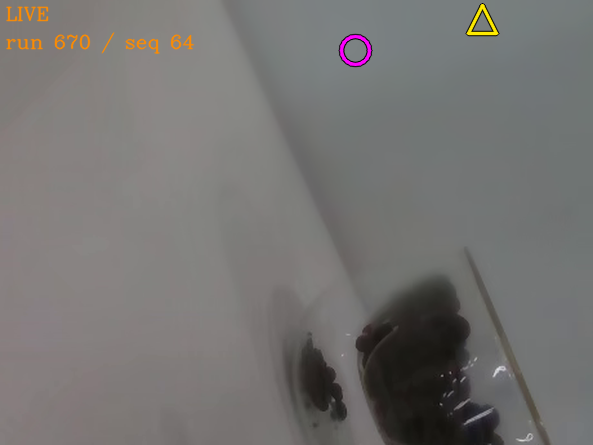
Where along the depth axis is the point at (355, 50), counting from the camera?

0.491 m

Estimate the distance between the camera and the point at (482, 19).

0.488 m

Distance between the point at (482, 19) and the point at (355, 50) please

0.082 m

